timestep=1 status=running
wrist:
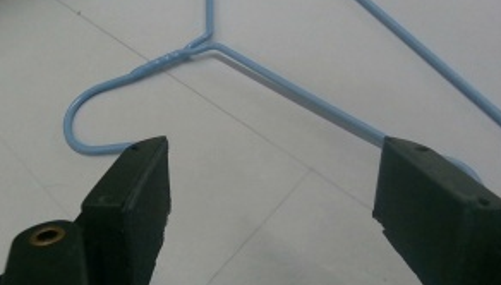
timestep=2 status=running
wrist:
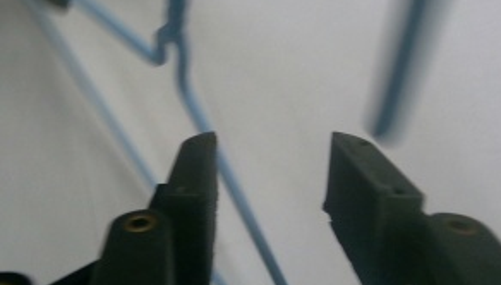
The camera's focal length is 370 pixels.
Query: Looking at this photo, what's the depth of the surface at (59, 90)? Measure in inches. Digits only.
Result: 10.2
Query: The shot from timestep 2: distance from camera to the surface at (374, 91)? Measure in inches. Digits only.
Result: 10.5
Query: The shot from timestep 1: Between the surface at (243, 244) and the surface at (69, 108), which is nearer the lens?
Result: surface at (243, 244)
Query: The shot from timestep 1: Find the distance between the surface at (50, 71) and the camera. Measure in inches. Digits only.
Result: 9.1
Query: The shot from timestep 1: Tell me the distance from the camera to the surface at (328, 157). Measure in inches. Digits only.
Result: 7.1
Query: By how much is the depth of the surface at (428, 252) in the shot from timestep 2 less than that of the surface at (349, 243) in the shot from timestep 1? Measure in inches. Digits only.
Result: 3.6
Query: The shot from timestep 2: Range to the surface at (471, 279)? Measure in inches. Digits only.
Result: 2.2
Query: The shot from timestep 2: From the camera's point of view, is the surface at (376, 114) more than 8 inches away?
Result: yes
